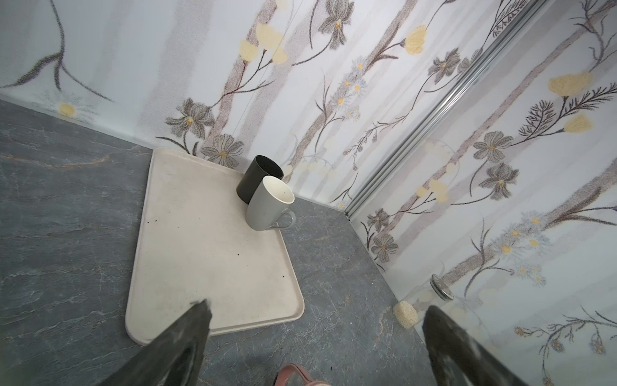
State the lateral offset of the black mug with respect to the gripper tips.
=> 13.3 centimeters to the left
